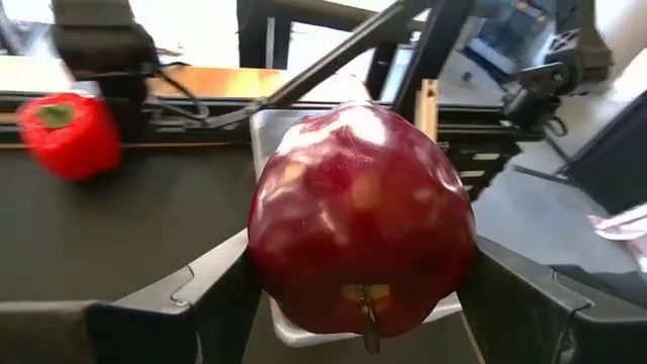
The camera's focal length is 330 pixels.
Quick one: depth of pixel (386, 222)? Report lengths in m. Just the number. -> 0.077
Is pixel (164, 302) at a shallower depth than pixel (432, 183)? (yes/no) -> Yes
What is the distance between the camera and pixel (135, 276)? Report lengths in m. Just the number. -> 0.296
What's the range from the camera to pixel (449, 185)? Report lengths in m. Just the number. -> 0.086
Tell me how far it is between pixel (551, 249) and pixel (509, 320). Report lengths in m. Just the number. -> 1.761
